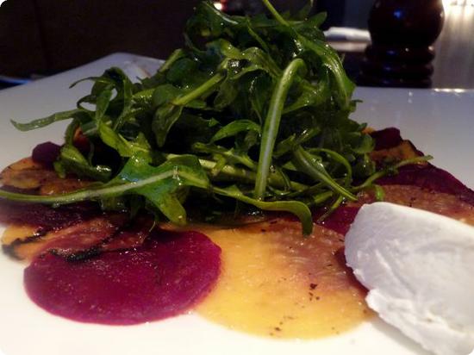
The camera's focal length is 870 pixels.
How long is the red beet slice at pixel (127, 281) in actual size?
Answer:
Approx. 53 millimeters.
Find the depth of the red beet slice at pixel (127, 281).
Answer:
Approx. 240 millimeters.
